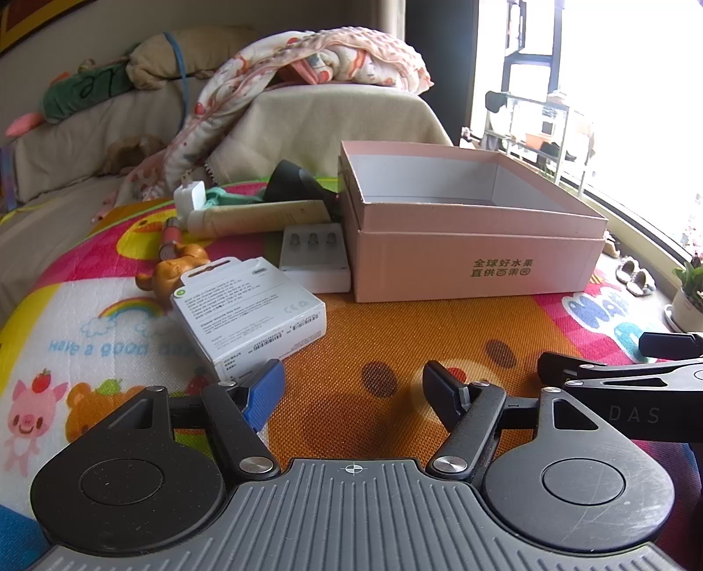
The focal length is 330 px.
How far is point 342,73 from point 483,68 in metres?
3.340

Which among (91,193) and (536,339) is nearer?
(536,339)

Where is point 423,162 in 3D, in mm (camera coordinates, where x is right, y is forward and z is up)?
(81, 347, 144)

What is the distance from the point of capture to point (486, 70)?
2653 mm

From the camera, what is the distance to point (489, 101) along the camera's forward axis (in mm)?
2138

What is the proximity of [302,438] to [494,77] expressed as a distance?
3.538 meters

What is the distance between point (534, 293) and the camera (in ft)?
0.732

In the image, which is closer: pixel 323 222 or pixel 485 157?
pixel 323 222

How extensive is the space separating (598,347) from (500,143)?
2881mm

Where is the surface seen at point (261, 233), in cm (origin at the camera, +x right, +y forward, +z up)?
(-8.3, 28.9, 5.1)

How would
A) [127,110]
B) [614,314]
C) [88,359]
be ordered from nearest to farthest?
[88,359] → [614,314] → [127,110]

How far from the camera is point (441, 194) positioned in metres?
0.370

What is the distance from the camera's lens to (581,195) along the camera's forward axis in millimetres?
1774

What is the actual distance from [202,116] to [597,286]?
55.7 centimetres

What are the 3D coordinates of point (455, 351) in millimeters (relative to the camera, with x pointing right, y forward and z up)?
(59, 179, -35)

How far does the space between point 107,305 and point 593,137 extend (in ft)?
7.757

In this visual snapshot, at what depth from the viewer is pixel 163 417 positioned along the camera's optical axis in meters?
0.070

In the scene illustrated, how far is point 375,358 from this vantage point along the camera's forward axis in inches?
6.87

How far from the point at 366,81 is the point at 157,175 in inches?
14.56

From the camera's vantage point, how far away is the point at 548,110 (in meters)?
1.814

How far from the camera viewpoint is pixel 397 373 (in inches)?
6.53

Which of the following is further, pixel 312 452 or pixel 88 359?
pixel 88 359

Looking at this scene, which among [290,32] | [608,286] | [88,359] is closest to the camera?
[88,359]
